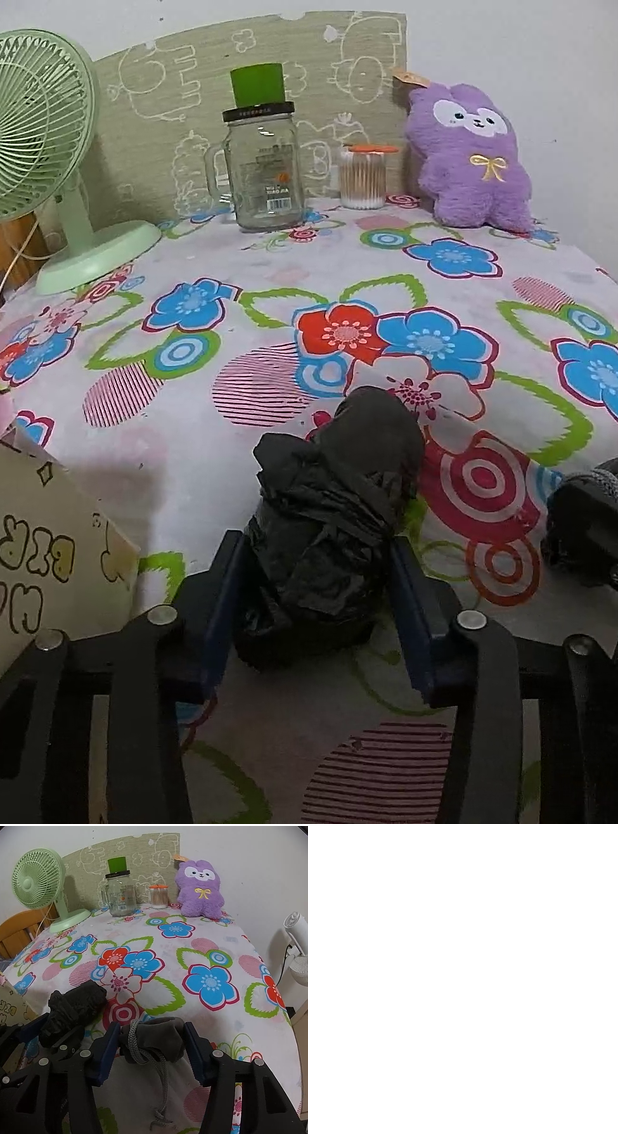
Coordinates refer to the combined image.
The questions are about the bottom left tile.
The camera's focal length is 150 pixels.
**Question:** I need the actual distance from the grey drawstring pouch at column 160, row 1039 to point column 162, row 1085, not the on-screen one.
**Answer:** 52 millimetres

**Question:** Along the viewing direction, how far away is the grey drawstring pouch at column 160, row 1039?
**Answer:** 96 millimetres

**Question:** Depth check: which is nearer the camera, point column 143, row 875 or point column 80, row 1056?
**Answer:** point column 80, row 1056

